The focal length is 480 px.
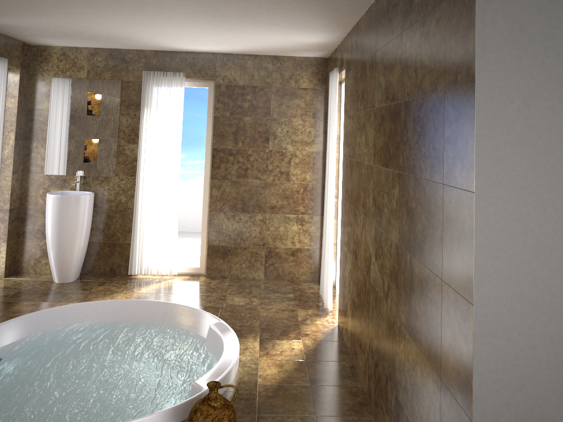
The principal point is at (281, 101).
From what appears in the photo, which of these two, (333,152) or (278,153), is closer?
(333,152)

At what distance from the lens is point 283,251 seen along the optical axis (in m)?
5.26

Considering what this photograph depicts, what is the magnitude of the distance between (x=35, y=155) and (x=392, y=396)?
444 centimetres

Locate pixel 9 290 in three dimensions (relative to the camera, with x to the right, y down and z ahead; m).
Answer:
(-2.62, 1.82, 4.57)

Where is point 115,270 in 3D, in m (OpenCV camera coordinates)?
(-1.81, 1.84, 5.18)

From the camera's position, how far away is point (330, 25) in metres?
3.85

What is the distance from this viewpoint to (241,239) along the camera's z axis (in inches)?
207

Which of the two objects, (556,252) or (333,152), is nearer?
(556,252)

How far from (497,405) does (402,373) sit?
79cm

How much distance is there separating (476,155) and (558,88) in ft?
1.18

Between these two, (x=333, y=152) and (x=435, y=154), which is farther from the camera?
(x=333, y=152)

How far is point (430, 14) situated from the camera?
2034 mm

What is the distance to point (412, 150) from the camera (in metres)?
2.21

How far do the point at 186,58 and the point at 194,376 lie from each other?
10.9 ft

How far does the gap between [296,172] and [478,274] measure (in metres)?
3.84

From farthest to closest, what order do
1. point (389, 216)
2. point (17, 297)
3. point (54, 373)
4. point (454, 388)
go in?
point (17, 297)
point (54, 373)
point (389, 216)
point (454, 388)

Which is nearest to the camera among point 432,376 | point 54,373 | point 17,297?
point 432,376

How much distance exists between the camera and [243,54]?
17.7 feet

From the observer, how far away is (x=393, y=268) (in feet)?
8.01

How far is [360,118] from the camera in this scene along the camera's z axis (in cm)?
343

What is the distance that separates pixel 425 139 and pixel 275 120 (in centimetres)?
340

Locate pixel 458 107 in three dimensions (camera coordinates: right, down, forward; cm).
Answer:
(63, 2, 169)

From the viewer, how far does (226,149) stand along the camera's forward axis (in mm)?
5316
